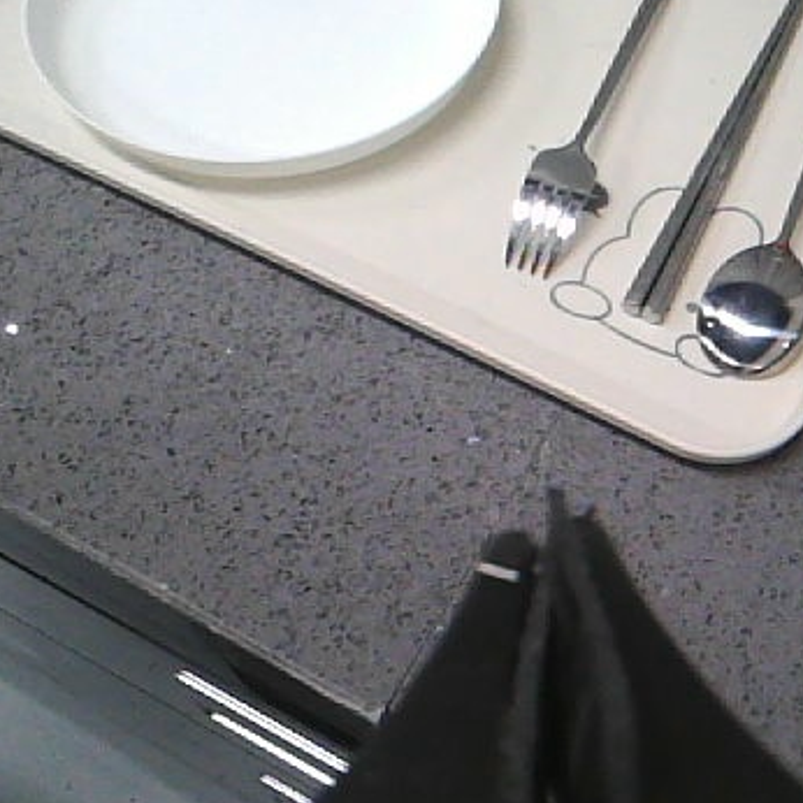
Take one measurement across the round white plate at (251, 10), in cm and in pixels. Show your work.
Actual size ~ 18.2 cm
Opposite edges: (24, 10), (497, 10)
Size in the image = 497 - 24 = 473 px
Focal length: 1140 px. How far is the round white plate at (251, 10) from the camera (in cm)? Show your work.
Distance from the camera = focal length * actual size / size in the image = 1140 * 18.2 / 473 = 43.9 cm
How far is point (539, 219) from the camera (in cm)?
41.3
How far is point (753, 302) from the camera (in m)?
0.38
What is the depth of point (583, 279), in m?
0.40
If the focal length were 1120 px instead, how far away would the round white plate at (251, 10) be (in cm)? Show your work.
Distance from the camera = focal length * actual size / size in the image = 1120 * 18.2 / 473 = 43.1 cm
